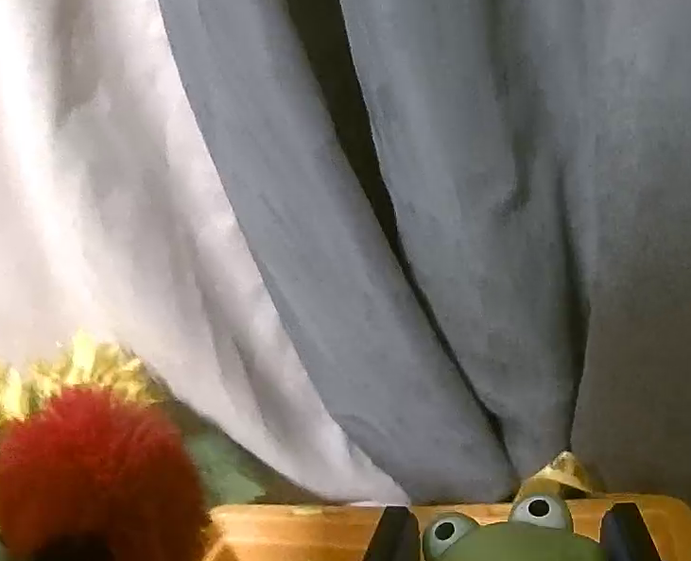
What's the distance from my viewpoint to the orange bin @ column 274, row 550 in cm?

approximately 32.8 cm

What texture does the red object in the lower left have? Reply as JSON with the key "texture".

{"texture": "fluffy"}

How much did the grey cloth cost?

The photo can't show what the grey cloth cost, so I can't tell.

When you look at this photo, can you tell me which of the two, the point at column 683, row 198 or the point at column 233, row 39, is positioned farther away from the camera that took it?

the point at column 233, row 39

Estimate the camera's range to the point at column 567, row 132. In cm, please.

approximately 28.5 cm

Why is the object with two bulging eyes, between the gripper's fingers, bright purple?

It isn't purple; the object with the bulging eyes is green.

